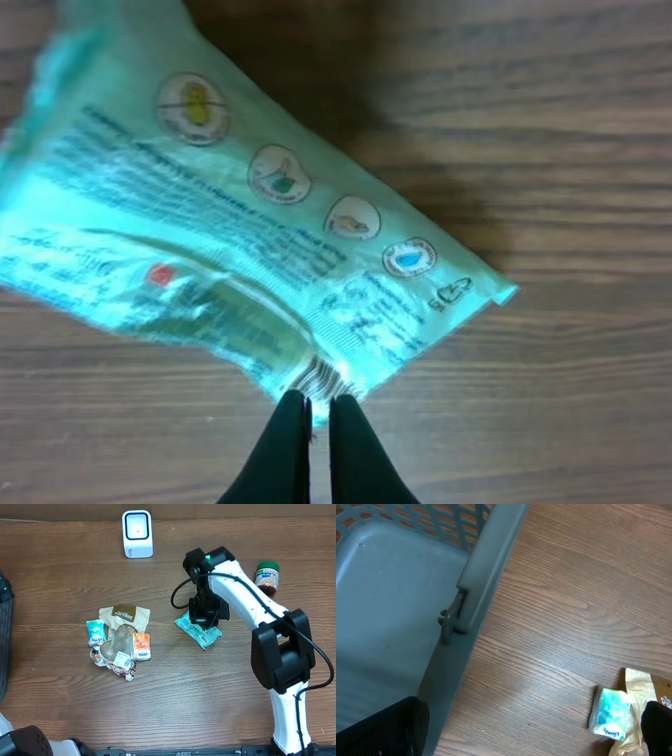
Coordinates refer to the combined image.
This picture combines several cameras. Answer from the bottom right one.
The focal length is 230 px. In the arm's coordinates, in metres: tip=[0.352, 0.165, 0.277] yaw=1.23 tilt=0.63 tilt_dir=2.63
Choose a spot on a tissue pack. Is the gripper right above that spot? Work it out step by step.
Tissue pack: at (612, 712)
Where the gripper would land: (509, 678)
Gap right in the picture: about 0.157 m
Gap up in the picture: about -0.050 m
Picture right, in the arm's axes = (cos(yaw), sin(yaw)) = (cos(1.23), sin(1.23)) = (0.334, 0.942)
Picture up, in the arm's axes = (-sin(yaw), cos(yaw)) = (-0.942, 0.334)
Move = gap right * picture right + gap up * picture up = 0.157 * (0.334, 0.942) + (-0.050) * (-0.942, 0.334) = (0.100, 0.131) m
New position = tip + move = (0.352, 0.165) + (0.100, 0.131) = (0.452, 0.296) m
Length of the move = sqrt(0.100^2 + 0.131^2) = 0.165 m
Lined up (within 0.02 m)? 0.165 >= 0.02, so no
